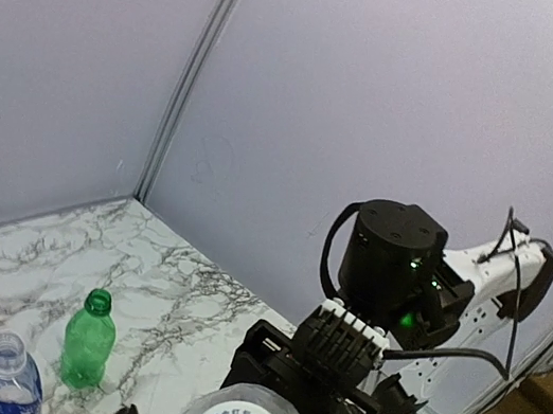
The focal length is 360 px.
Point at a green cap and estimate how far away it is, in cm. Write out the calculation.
Location: (97, 302)
Edge pixels: (97, 289), (97, 316)
Size in the image = 316 - 289 = 27 px
Physical size ≈ 2.9 cm
Depth = focal length × physical size / size in the image = 360 × 2.9 / 27 = 38.7 cm
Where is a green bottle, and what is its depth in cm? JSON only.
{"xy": [91, 330], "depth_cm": 37.3}
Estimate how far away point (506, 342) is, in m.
0.584
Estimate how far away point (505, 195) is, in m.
0.543
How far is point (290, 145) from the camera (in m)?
0.745
